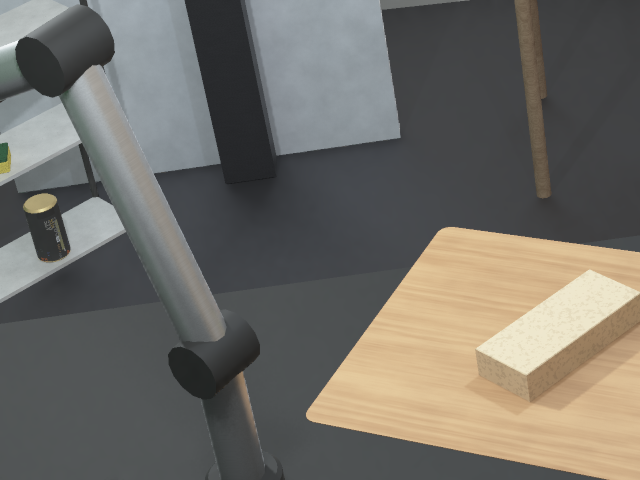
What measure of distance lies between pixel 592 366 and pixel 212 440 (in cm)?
38.2

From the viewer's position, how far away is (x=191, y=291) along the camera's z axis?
5.053ft

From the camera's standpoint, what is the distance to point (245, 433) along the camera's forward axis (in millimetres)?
1609

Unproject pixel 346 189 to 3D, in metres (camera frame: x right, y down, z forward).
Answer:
(0.052, -0.100, 3.639)

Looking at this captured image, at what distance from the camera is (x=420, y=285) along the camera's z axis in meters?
1.911

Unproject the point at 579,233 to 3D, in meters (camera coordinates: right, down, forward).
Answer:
(0.475, -0.012, 3.380)

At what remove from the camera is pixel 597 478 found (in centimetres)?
162.3

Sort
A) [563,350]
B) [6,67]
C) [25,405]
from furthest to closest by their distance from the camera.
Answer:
[25,405]
[563,350]
[6,67]

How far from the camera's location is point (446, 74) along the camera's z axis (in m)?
3.965

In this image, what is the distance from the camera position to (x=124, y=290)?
3467 millimetres

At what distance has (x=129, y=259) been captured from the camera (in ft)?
11.661

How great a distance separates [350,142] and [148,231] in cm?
227.0

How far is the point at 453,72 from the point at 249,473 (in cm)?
243.1

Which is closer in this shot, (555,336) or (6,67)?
(6,67)

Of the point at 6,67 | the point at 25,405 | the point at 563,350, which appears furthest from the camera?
the point at 25,405

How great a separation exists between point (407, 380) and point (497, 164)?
1885 mm

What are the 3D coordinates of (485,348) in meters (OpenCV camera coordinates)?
(0.157, 0.103, 1.749)

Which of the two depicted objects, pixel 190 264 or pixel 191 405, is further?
pixel 191 405

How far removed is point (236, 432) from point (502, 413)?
0.268 meters

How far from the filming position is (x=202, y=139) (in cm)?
376.4

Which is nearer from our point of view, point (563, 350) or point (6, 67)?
point (6, 67)

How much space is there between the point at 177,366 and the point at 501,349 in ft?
1.115

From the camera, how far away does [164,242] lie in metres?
1.523
